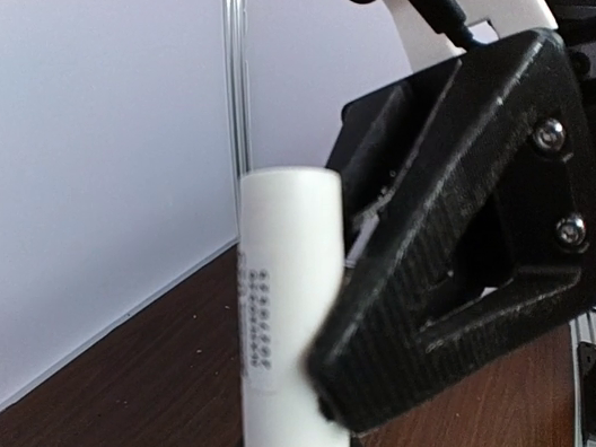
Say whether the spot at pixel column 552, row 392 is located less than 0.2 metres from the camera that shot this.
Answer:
no
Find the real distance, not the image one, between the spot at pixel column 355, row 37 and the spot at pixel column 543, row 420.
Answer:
roughly 0.675 metres
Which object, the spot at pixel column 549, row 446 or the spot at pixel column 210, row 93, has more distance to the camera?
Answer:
the spot at pixel column 210, row 93
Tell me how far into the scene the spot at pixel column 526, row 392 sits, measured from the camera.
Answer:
roughly 0.428 metres
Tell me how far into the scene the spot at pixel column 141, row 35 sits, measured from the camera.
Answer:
roughly 0.558 metres
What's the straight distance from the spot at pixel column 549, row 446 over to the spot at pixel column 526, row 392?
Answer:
roughly 0.094 metres
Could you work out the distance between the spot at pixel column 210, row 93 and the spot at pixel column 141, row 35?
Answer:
roughly 0.202 metres
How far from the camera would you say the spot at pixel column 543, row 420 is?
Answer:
roughly 0.381 metres
